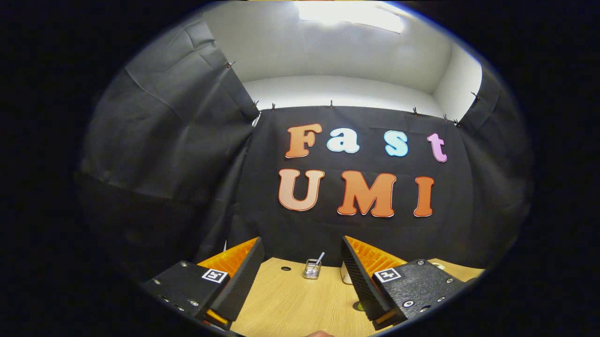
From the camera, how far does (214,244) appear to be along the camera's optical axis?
730 millimetres

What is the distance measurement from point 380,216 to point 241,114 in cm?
127.2

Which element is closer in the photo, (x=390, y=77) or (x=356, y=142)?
(x=356, y=142)

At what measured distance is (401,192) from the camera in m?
0.81

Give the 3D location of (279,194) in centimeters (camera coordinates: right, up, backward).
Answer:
(-16.1, -14.9, -96.2)

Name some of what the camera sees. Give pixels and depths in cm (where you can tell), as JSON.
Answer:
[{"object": "blown-out ceiling panel", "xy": [350, 15]}, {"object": "wooden table", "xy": [300, 304]}, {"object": "black cloth wall", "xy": [365, 229], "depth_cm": 77.2}]

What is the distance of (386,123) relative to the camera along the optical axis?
1.05 m

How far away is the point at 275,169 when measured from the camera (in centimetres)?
104.6

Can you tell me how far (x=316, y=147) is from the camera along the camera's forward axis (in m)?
1.06

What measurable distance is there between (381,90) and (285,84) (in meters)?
1.61

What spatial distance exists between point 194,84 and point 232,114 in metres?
0.45

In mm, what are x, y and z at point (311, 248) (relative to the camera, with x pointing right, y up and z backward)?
(39, -498, -808)

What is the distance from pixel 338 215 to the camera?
0.83m

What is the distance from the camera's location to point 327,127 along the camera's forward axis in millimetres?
1133

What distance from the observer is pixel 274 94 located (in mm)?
2091

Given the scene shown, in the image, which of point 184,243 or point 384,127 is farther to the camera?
point 384,127

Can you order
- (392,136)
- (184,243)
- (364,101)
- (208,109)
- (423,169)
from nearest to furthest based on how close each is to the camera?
(184,243), (208,109), (423,169), (392,136), (364,101)

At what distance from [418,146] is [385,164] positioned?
0.38m
